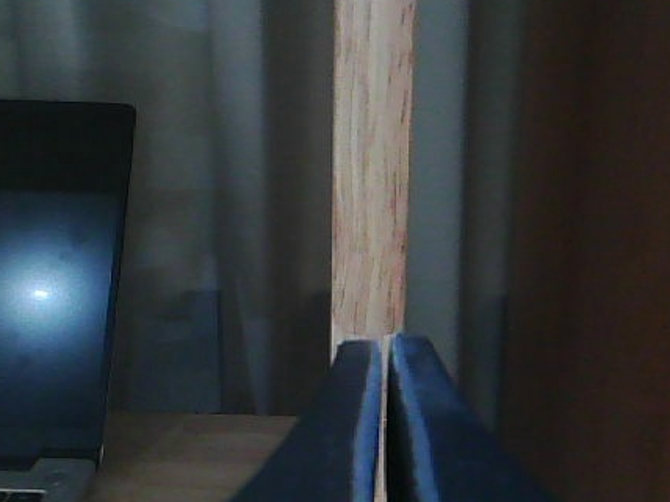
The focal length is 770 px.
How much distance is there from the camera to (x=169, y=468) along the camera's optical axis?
46.7cm

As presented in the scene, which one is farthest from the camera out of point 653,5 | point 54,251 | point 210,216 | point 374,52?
point 210,216

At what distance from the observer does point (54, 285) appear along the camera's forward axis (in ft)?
1.586

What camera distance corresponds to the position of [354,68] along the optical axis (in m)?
0.173

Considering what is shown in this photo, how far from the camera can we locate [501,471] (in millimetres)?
82

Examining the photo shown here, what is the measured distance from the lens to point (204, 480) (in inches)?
17.95

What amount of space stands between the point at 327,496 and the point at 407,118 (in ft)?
0.373

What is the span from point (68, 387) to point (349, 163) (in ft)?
1.148

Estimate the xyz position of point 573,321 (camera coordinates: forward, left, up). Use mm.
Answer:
(529, -164, -49)

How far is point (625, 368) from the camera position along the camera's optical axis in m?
0.433

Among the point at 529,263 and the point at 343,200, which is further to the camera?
the point at 529,263

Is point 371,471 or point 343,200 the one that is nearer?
point 371,471

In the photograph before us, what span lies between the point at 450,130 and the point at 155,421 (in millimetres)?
309

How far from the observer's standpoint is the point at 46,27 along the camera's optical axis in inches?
22.42

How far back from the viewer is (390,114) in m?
0.175

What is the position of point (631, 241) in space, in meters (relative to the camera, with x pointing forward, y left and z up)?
(0.420, -0.163, 0.005)

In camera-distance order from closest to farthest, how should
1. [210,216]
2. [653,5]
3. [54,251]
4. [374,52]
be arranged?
[374,52] → [653,5] → [54,251] → [210,216]

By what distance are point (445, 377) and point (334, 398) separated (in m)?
0.016

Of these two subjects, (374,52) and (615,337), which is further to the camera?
(615,337)

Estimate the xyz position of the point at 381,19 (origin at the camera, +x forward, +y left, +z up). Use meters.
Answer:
(0.170, -0.010, 0.052)

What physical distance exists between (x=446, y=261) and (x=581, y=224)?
0.512 feet

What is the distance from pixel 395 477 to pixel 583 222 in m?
0.434

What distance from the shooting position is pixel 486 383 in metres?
0.670
